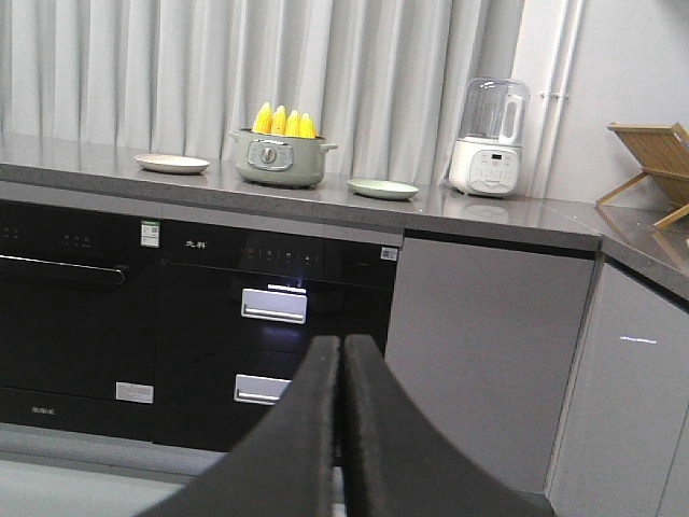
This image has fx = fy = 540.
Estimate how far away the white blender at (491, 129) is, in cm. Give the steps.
Actual size ~ 35.5 cm
Endpoints: (479, 193), (502, 78)
Apparent size = sqrt((502 - 479)**2 + (193 - 78)**2) = 117 px
Depth = focal length * actual size / apparent size = 540 * 35.5 / 117 = 163.8 cm
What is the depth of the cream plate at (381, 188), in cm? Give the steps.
Actual size ~ 18.2 cm
Endpoints: (351, 187), (417, 191)
Apparent size = sqrt((417 - 351)**2 + (191 - 187)**2) = 66 px
Depth = focal length * actual size / apparent size = 540 * 18.2 / 66 = 148.9 cm
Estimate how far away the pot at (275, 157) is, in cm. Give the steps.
Actual size ~ 22.8 cm
Endpoints: (237, 153), (323, 164)
Apparent size = sqrt((323 - 237)**2 + (164 - 153)**2) = 87 px
Depth = focal length * actual size / apparent size = 540 * 22.8 / 87 = 141.5 cm
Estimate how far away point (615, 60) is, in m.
1.76
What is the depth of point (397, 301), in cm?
134.6
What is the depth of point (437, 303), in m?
1.34
